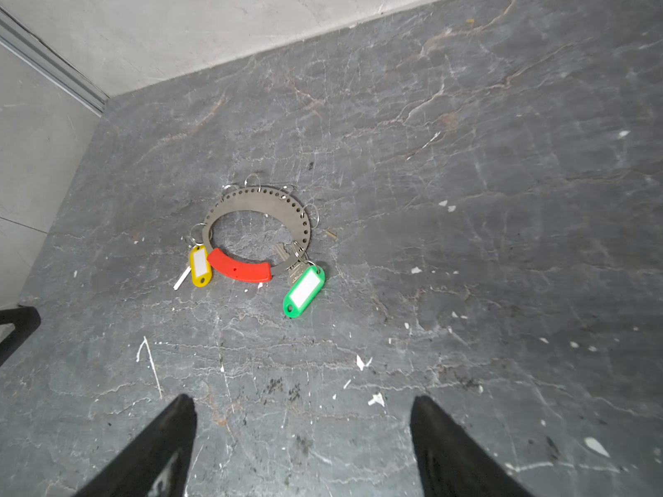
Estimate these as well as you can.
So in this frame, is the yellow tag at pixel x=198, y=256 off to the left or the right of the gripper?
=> left
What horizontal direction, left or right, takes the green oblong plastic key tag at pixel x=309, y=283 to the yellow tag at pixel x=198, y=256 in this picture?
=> left
